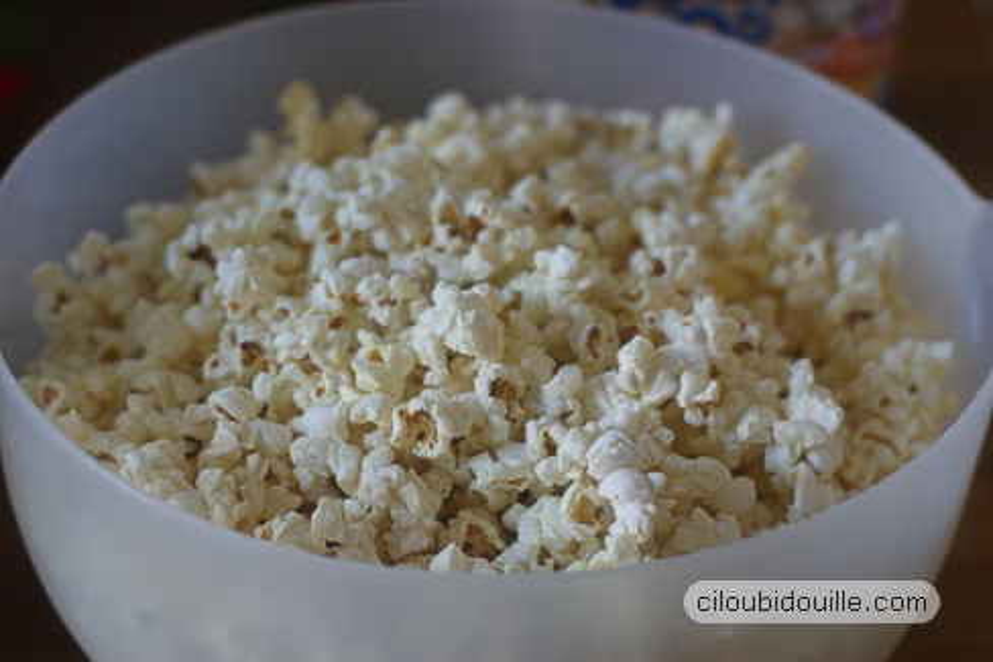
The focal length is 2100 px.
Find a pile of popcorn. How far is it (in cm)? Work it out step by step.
Location: (487, 337)
Edge pixels: (47, 328), (951, 353)
Span in pixels = √((951 - 47)² + (353 - 328)²) = 904 px
Actual span ≈ 24.0 cm
Distance = focal length · actual span / span in pixels = 2100 · 24.0 / 904 = 55.8 cm
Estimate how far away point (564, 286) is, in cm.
55.4
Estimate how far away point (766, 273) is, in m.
0.61
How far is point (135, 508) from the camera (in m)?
0.48
